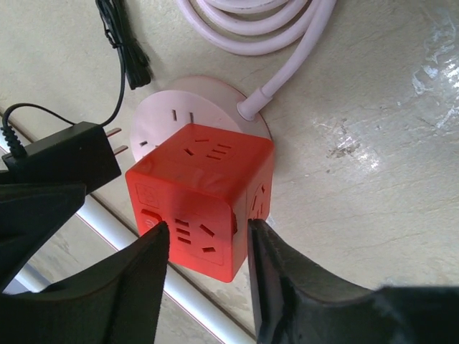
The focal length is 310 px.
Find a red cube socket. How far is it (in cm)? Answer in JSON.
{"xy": [200, 182], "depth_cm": 13.9}
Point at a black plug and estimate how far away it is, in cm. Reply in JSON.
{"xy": [69, 157], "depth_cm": 16.7}
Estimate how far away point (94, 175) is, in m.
0.18
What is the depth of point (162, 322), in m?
0.46
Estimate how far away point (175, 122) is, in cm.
19.7
